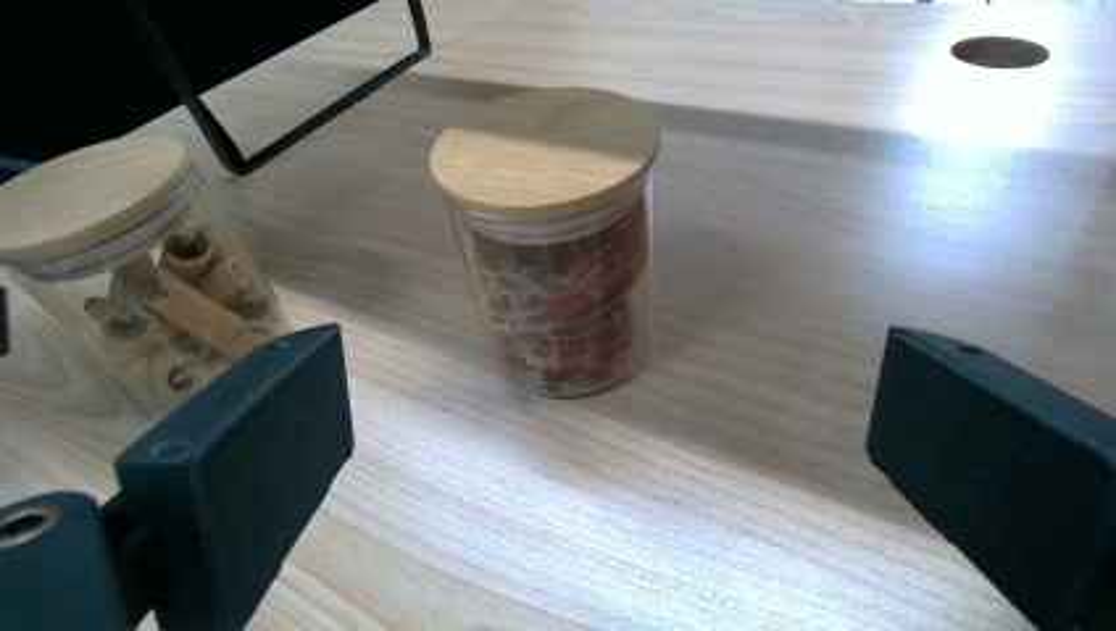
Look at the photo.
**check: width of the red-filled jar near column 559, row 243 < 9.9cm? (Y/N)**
Y

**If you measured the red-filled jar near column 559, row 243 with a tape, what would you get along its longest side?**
10cm

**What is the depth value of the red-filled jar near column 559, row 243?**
15cm

